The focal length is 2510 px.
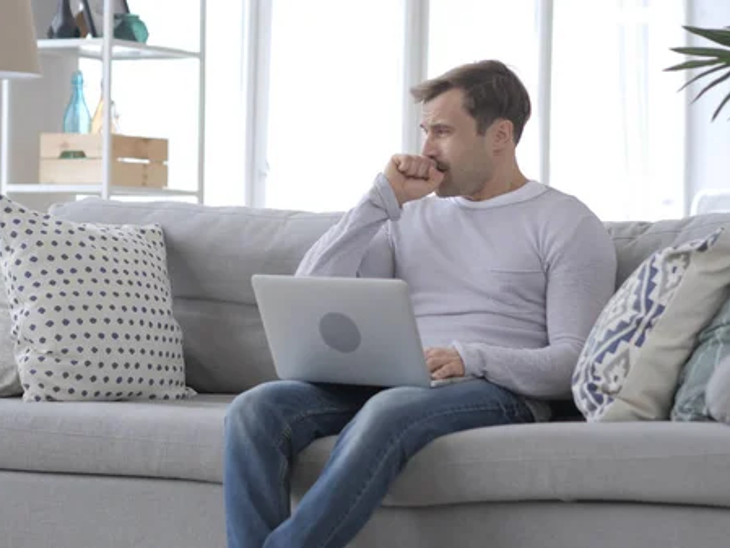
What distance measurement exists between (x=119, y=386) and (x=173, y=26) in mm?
4750

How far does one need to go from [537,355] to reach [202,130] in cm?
489

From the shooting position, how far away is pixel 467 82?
5.24 metres

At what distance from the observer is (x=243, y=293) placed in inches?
227

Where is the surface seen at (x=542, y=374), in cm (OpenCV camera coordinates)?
(33, 19, 467)

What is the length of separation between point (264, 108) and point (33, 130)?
1.68m

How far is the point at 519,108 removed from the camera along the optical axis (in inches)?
209

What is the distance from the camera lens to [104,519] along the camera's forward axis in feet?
16.0

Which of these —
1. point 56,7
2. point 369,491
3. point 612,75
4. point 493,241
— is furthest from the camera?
point 612,75

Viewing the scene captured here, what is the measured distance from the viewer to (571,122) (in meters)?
11.5

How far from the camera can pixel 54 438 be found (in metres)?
4.96

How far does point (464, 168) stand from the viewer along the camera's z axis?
5.19 m

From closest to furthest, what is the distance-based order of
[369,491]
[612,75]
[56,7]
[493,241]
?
[369,491]
[493,241]
[56,7]
[612,75]

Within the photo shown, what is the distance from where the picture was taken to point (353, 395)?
4.80 m

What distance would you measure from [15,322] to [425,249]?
2.98ft

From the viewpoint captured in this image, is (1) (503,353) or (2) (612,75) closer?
(1) (503,353)

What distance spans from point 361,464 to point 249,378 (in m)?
1.60

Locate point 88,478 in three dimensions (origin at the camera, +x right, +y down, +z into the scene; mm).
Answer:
(-544, 403, 4936)

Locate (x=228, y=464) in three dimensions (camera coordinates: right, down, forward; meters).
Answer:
(-0.23, 0.33, 4.29)

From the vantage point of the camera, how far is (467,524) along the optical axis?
437 cm

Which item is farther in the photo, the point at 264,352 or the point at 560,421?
the point at 264,352

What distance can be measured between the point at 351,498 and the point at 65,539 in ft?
3.32
